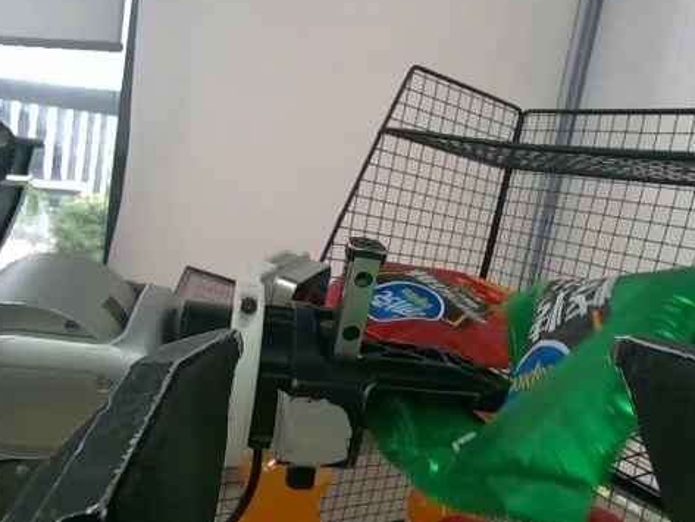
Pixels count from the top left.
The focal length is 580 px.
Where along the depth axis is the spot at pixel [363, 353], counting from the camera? Around 22.1 cm.
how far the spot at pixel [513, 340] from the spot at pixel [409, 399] Around 5.4 cm.
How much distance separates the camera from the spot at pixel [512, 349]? Around 24.1 cm.
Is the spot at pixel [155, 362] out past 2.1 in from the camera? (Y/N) Y.
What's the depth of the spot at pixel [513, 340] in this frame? Around 23.8 cm.
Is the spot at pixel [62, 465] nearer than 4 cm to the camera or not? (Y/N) N.
